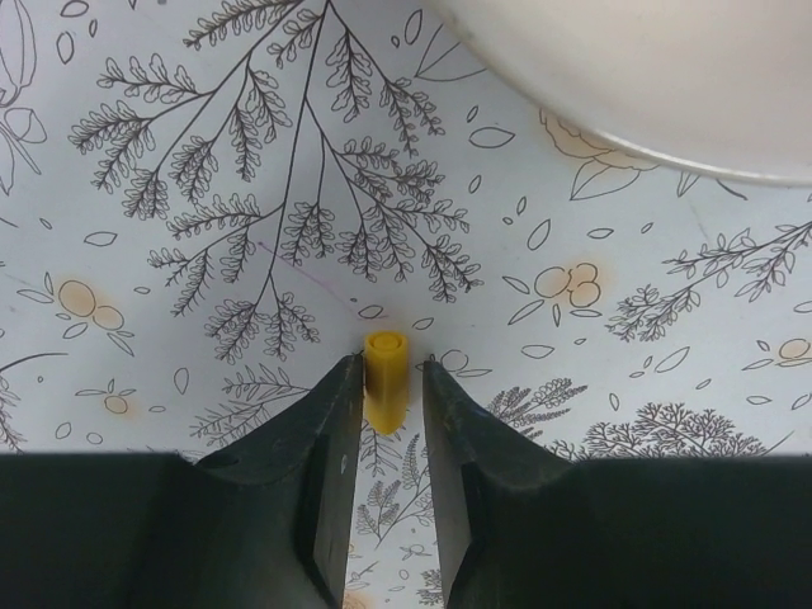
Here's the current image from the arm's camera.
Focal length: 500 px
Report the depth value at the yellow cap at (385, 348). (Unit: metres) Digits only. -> 0.142
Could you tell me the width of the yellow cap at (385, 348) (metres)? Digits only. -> 0.013
